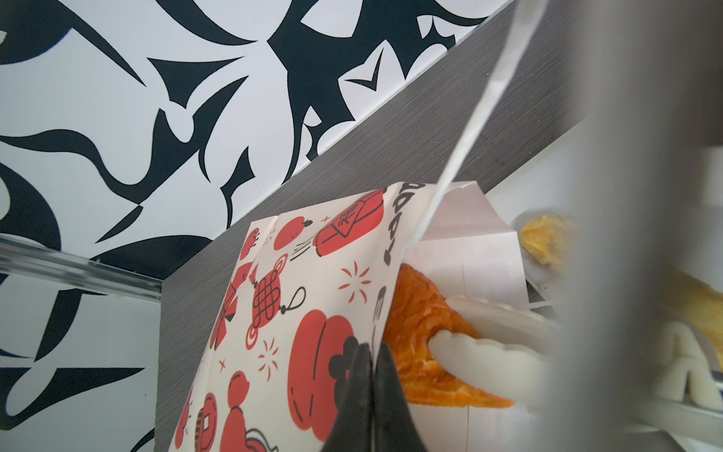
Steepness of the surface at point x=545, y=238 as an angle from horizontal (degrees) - 11°
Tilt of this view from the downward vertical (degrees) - 37°
